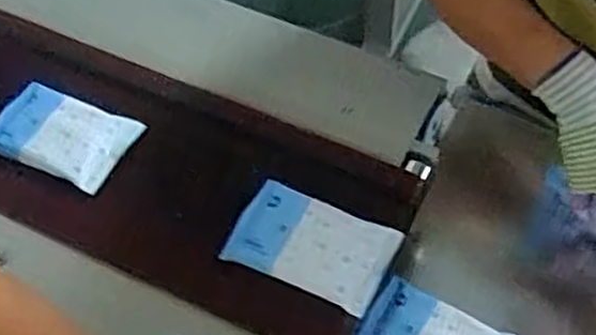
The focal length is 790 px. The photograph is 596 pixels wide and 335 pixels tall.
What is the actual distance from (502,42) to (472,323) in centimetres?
25.9

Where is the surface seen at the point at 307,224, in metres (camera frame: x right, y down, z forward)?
(0.008, 0.049, 0.677)

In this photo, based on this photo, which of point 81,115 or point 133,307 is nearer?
point 133,307

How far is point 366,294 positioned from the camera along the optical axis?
2.122ft

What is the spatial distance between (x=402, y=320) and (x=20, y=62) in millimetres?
461

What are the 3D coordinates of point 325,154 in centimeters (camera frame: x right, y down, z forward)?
(2.6, -1.2, 74.2)

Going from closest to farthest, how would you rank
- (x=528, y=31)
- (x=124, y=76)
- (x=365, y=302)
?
1. (x=365, y=302)
2. (x=528, y=31)
3. (x=124, y=76)

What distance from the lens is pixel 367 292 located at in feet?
2.127

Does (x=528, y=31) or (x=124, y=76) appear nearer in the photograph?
(x=528, y=31)

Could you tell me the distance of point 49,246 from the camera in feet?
2.221

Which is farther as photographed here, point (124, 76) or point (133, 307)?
point (124, 76)

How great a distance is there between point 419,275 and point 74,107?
14.80 inches

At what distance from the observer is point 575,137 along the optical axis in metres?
0.723

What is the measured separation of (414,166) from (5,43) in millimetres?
441

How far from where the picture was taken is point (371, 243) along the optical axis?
66.2cm

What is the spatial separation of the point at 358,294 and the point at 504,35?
10.95 inches

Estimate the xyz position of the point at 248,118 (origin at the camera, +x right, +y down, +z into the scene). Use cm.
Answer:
(-4.7, -4.7, 76.1)

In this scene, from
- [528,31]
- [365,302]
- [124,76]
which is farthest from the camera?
[124,76]

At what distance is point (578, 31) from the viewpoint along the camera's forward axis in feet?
2.619

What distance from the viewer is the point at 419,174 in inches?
28.59

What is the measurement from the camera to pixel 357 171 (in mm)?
736

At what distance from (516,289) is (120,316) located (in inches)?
14.79

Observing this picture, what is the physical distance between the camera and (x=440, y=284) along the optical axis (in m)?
0.768
